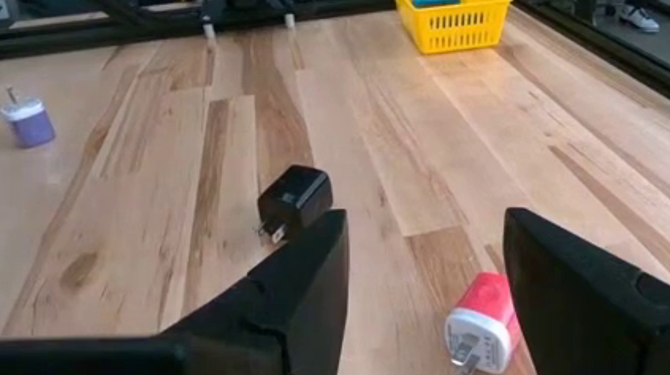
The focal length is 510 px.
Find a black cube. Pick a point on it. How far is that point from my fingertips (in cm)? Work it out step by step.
Where the fingertips would meet: pixel (434, 227), depth ≈ 10.9 cm
Black cube: pixel (293, 198), depth ≈ 31.2 cm
Forward = object depth - fingertip depth = 31.2 - 10.9 = 20.3 cm
Right of the fingertips ≈ -6.6 cm
Down from the fingertips ≈ 1.7 cm
Distance = √(forward² + right² + down²) = √(20.3² + (-6.6)² + 1.7²) = 21.4 cm
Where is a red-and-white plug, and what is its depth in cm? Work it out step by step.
Location: (480, 326)
Edge pixels: (470, 285), (491, 374)
Apparent size = √((491 - 470)² + (374 - 285)²) = 91 px
Actual size ≈ 3.9 cm
Distance from the camera = focal length × actual size / apparent size = 510 × 3.9 / 91 = 21.9 cm
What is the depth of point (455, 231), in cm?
32.6
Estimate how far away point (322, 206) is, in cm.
33.2
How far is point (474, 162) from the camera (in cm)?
39.5
